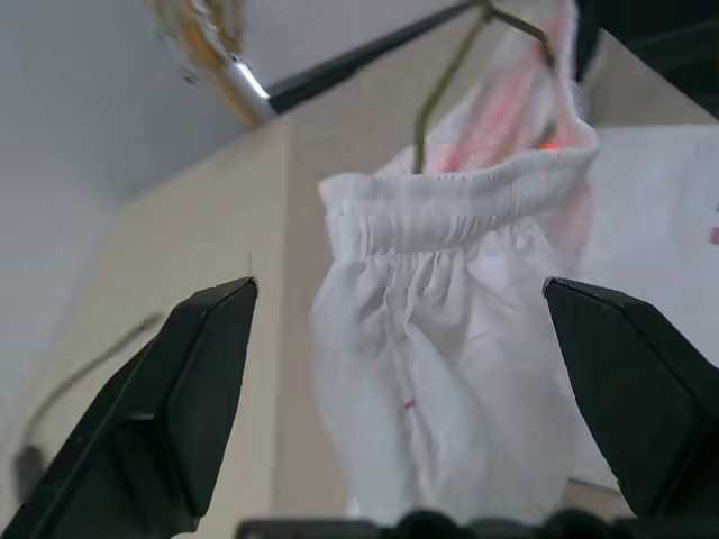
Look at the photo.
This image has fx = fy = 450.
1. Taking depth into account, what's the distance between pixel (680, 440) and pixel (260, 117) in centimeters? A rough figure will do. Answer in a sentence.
The real-world distance between pixel (680, 440) and pixel (260, 117) is approximately 82 cm.
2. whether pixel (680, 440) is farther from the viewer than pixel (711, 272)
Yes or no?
No
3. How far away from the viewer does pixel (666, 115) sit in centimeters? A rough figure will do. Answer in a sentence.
The camera's distance to pixel (666, 115) comes out to 36 cm.
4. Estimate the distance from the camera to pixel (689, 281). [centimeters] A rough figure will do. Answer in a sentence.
Pixel (689, 281) lies at roughly 26 cm from the camera.
